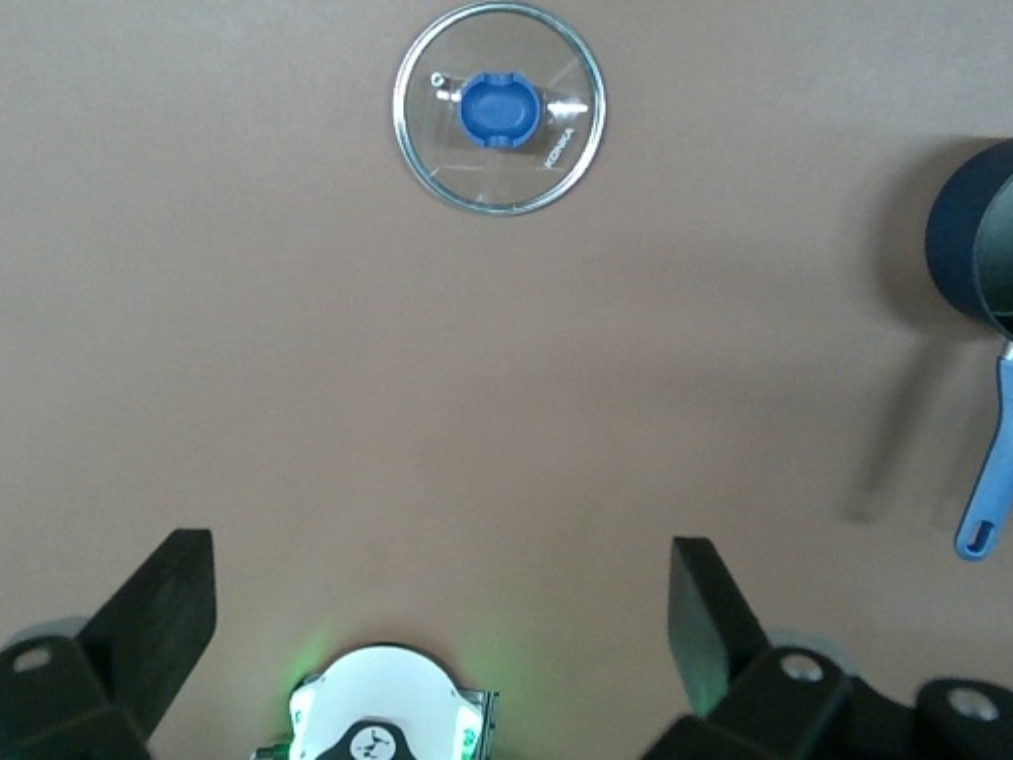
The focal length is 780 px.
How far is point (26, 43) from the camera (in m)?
0.635
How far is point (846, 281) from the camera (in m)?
0.663
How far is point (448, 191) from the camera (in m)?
0.651
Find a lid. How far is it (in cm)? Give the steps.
Position in the image: (500, 91)
Edges: (499, 3), (499, 215)
Size in pixels = 215 - 3 = 212 px
Physical size ≈ 17.0 cm
Depth = focal length * physical size / size in pixels = 780 * 17.0 / 212 = 62.5 cm
